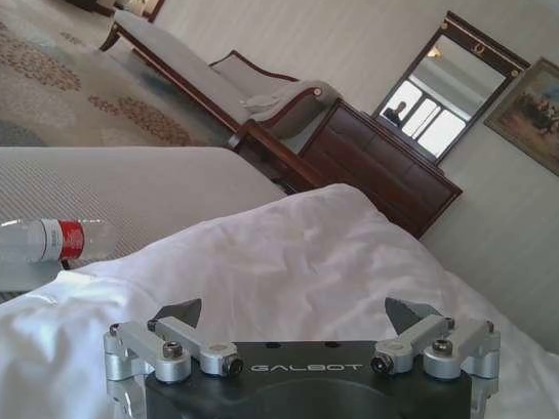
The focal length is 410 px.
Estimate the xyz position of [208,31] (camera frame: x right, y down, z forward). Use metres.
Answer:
(-0.666, -1.678, 3.802)

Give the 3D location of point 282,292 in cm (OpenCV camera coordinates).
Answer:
(0.4, 12.3, 59.5)

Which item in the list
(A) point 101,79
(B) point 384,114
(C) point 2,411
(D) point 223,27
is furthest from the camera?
(D) point 223,27

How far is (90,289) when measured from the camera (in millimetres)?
357

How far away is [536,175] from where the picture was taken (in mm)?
3153

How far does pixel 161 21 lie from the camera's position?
12.903 ft

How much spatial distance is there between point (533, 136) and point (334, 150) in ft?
5.012

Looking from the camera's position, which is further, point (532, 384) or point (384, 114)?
point (384, 114)

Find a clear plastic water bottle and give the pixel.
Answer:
(30, 241)

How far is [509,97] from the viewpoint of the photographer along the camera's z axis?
10.283 ft

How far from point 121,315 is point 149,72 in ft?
12.424

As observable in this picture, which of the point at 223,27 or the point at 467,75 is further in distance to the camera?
the point at 223,27

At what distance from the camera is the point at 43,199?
73.5 cm

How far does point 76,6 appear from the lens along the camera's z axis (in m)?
4.042

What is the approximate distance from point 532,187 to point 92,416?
3596 mm

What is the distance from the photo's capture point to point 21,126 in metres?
1.707

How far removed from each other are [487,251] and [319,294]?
313.1 centimetres

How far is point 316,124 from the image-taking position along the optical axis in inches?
134.14
